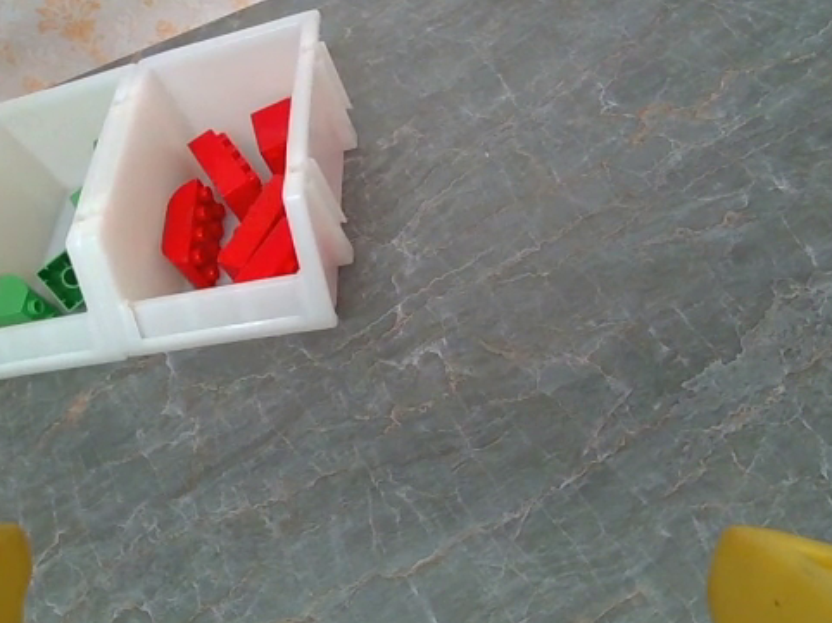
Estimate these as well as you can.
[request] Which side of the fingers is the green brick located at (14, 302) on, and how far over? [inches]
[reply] To line the gripper up with the green brick located at (14, 302), it needs to move 8.3 inches left.
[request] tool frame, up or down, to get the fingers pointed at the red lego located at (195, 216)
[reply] For pointing at the red lego located at (195, 216), the required vertical shift in the gripper frame is down.
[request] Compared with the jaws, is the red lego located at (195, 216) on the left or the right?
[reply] To grasp the red lego located at (195, 216), the jaws have to slide left.
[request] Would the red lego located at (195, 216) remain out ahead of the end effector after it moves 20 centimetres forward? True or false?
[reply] true
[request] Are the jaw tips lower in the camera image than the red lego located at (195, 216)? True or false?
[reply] True.
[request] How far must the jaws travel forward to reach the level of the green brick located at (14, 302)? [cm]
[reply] The gripper's remaining advance to be level with the green brick located at (14, 302) is 29.1 centimetres.
